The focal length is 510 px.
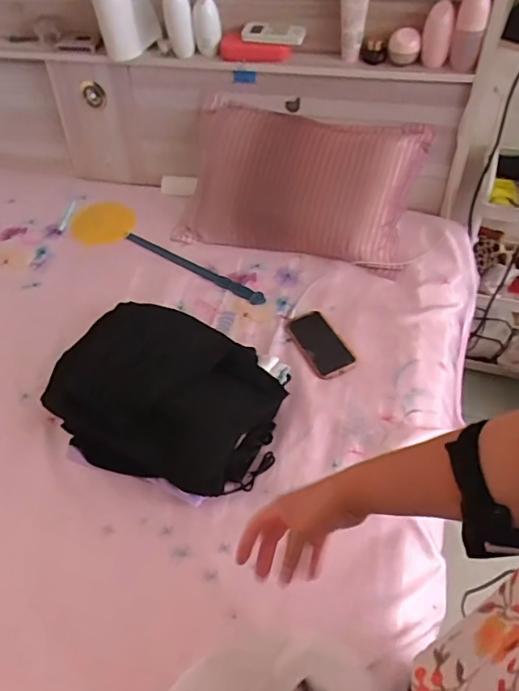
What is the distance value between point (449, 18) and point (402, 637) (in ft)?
3.833

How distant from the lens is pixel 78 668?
70.4 cm

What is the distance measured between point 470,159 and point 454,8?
0.320 m

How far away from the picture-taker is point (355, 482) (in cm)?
47.8

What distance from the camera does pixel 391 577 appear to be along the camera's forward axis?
0.741 metres

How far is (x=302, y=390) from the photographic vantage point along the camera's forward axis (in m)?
0.952

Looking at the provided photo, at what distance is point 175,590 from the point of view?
76.3cm

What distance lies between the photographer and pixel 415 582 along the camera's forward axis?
0.736 meters

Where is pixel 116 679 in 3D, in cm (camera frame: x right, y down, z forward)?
(-19.4, 45.3, 69.5)

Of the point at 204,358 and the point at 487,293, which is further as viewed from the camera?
the point at 487,293

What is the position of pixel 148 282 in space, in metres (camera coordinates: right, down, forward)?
(-0.252, -0.144, 1.163)

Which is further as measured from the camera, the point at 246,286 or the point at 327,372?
the point at 246,286

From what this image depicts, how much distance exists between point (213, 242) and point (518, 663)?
1.111m

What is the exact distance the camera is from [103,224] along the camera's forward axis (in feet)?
4.027

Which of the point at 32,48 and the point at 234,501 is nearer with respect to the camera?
the point at 234,501

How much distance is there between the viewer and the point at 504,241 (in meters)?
1.454

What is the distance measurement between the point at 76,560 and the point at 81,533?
0.134 ft

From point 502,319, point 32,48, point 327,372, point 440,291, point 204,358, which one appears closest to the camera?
point 204,358

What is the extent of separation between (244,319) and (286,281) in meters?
0.140

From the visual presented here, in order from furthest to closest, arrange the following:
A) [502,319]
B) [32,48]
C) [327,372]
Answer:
[502,319] > [32,48] > [327,372]

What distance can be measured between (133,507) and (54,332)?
0.466 metres

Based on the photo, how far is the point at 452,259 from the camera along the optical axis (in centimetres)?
117.1

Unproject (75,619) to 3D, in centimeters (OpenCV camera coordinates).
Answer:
(-26.6, 39.7, 74.2)
